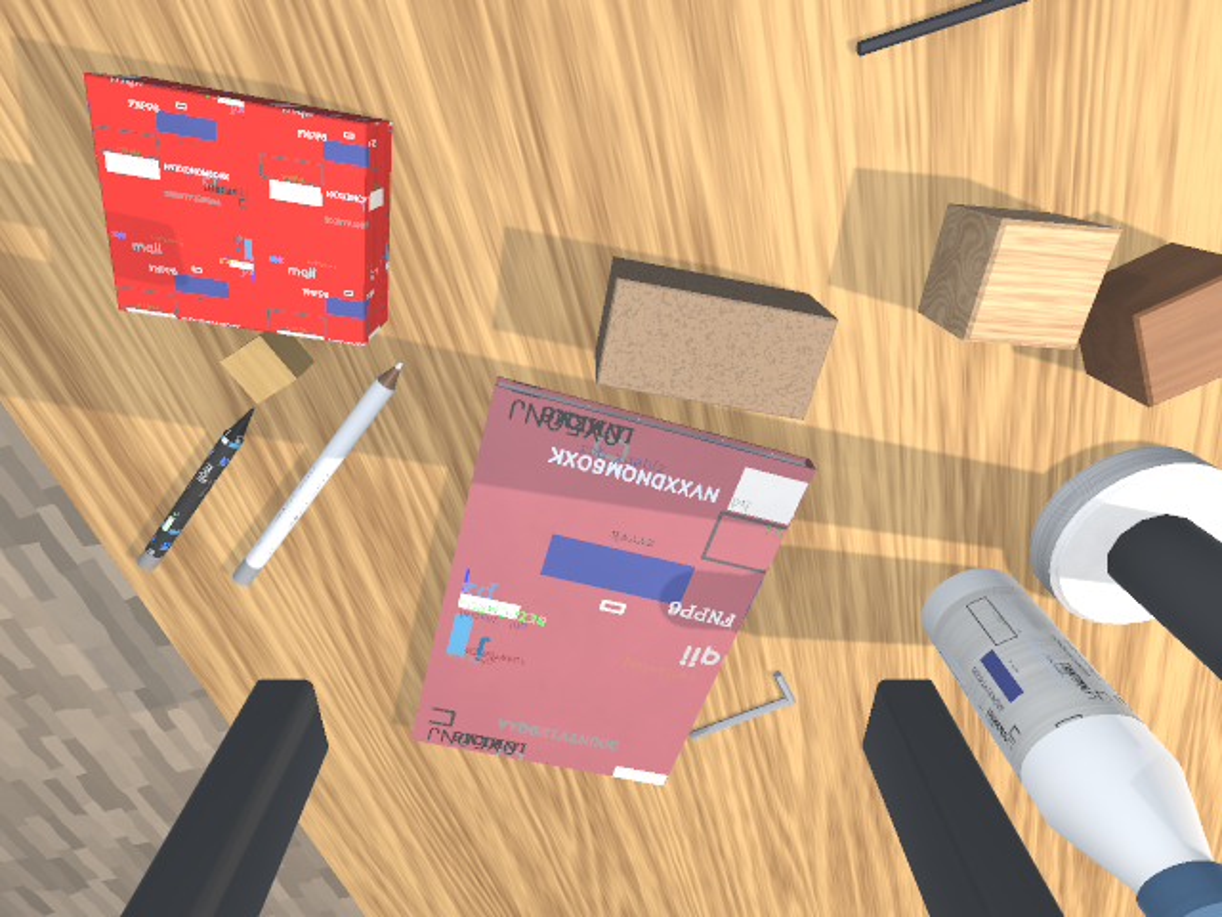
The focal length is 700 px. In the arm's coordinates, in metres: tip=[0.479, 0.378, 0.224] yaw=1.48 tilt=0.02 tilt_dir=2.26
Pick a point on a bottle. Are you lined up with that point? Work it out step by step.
Bottle: at (1075, 744)
Where the gripper would land: (592, 352)
Gap right in the image ≈ 0.179 m
Gap up in the image ≈ -0.117 m
Image right, in the arm's axes = (cos(yaw), sin(yaw)) = (cos(1.48), sin(1.48)) = (0.091, 0.996)
Image up, in the arm's axes = (-sin(yaw), cos(yaw)) = (-0.996, 0.091)
Move = gap right × image right + gap up × image up = 0.179 × (0.091, 0.996) + (-0.117) × (-0.996, 0.091) = (0.133, 0.168) m
Goal = tip + move = (0.479, 0.378) + (0.133, 0.168) = (0.612, 0.546) m
Distance to move = √(0.133² + 0.168²) = 0.214 m
Lined up (within 0.02 m)? 0.214 ≥ 0.02, so no
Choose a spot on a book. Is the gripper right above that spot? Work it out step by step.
Book: at (598, 583)
Where the gripper would land: (592, 352)
Gap right in the image ≈ 0.003 m
Gap up in the image ≈ -0.110 m
Image right, in the arm's axes = (cos(yaw), sin(yaw)) = (cos(1.48), sin(1.48)) = (0.091, 0.996)
Image up, in the arm's axes = (-sin(yaw), cos(yaw)) = (-0.996, 0.091)
Move = gap right × image right + gap up × image up = 0.003 × (0.091, 0.996) + (-0.110) × (-0.996, 0.091) = (0.110, -0.007) m
Goal = tip + move = (0.479, 0.378) + (0.110, -0.007) = (0.589, 0.371) m
Distance to move = √(0.110² + (-0.007)²) = 0.110 m
Lined up (within 0.02 m)? 0.110 ≥ 0.02, so no
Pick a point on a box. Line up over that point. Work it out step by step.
Box: at (711, 339)
Where the gripper would land: (592, 352)
Gap right in the image ≈ 0.042 m
Gap up in the image ≈ 0.019 m
Image right, in the arm's axes = (cos(yaw), sin(yaw)) = (cos(1.48), sin(1.48)) = (0.091, 0.996)
Image up, in the arm's axes = (-sin(yaw), cos(yaw)) = (-0.996, 0.091)
Move = gap right × image right + gap up × image up = 0.042 × (0.091, 0.996) + 0.019 × (-0.996, 0.091) = (-0.015, 0.044) m
Goal = tip + move = (0.479, 0.378) + (-0.015, 0.044) = (0.464, 0.422) m
Distance to move = √((-0.015)² + 0.044²) = 0.046 m
Lined up to begin with (within 0.02 m)? 0.046 ≥ 0.02, so no
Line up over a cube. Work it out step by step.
Cube: at (1016, 276)
Where the gripper would land: (592, 352)
Gap right in the image ≈ 0.146 m
Gap up in the image ≈ 0.042 m
Image right, in the arm's axes = (cos(yaw), sin(yaw)) = (cos(1.48), sin(1.48)) = (0.091, 0.996)
Image up, in the arm's axes = (-sin(yaw), cos(yaw)) = (-0.996, 0.091)
Move = gap right × image right + gap up × image up = 0.146 × (0.091, 0.996) + 0.042 × (-0.996, 0.091) = (-0.029, 0.149) m
Goal = tip + move = (0.479, 0.378) + (-0.029, 0.149) = (0.450, 0.527) m
Distance to move = √((-0.029)² + 0.149²) = 0.152 m
Lined up to begin with (within 0.02 m)? 0.152 ≥ 0.02, so no
